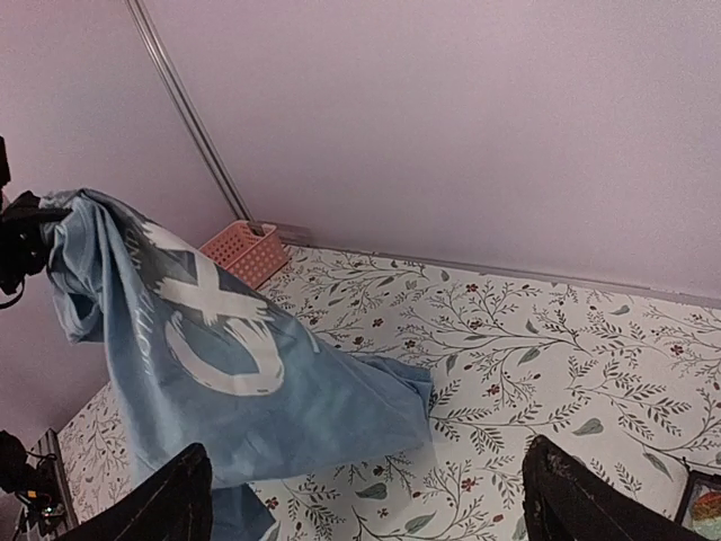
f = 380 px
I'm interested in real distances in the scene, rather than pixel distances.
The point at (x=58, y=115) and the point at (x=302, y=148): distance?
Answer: 55.5 centimetres
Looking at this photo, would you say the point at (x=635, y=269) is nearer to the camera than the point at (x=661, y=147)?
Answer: No
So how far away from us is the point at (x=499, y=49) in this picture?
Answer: 35.8 centimetres
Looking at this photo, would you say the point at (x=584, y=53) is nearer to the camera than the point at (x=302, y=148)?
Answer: Yes
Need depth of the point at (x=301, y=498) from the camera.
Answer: 36.4 centimetres
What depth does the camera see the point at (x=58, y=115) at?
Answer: 59.5 centimetres
